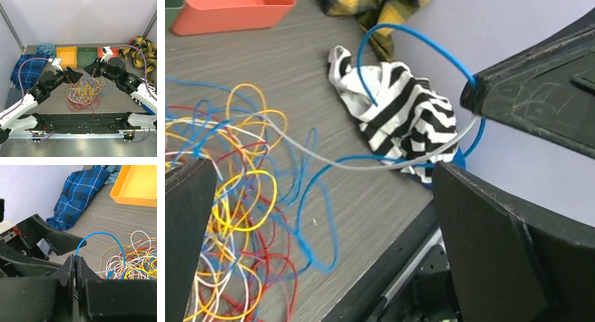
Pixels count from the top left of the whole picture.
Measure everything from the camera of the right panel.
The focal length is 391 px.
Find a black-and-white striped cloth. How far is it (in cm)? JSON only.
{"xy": [405, 115], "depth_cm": 61.7}
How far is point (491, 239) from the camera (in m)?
0.096
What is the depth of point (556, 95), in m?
0.138
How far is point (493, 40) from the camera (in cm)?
70.1
